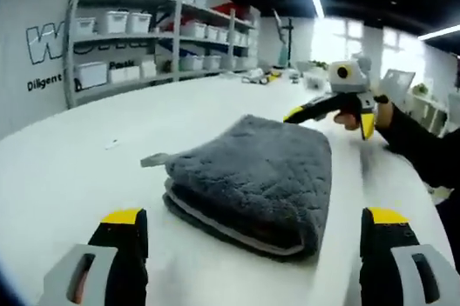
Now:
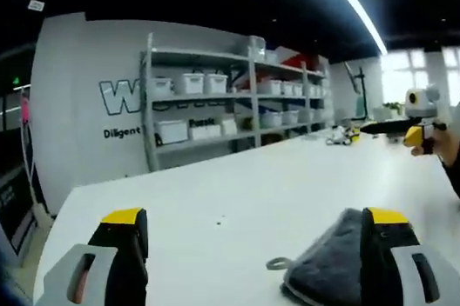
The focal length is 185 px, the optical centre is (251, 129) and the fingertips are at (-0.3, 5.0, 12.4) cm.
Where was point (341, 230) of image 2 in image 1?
[236, 132]
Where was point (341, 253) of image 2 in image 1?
[233, 150]
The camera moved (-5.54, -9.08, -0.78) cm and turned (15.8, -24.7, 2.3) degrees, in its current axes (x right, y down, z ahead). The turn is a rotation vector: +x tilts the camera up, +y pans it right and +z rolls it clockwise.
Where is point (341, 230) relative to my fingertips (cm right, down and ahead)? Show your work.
Same point in image 1: (236, 132)
Lens distortion: too large to triangulate
Estimated depth ≈ 23.7 cm
Right of the camera ≈ 14.2 cm
Down from the camera ≈ 16.1 cm
From the fingertips = (right, down, depth) - fingertips = (14.2, 16.1, 23.7) - (-0.3, 5.0, 12.4) = (14.5, 11.1, 11.3) cm
Between the fingers? no
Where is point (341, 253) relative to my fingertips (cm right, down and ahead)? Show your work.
Same point in image 1: (233, 150)
Lens distortion: too large to triangulate
Estimated depth ≈ 18.3 cm
Right of the camera ≈ 12.0 cm
Down from the camera ≈ 16.5 cm
From the fingertips = (right, down, depth) - fingertips = (12.0, 16.5, 18.3) - (-0.3, 5.0, 12.4) = (12.3, 11.5, 5.9) cm
Between the fingers? no
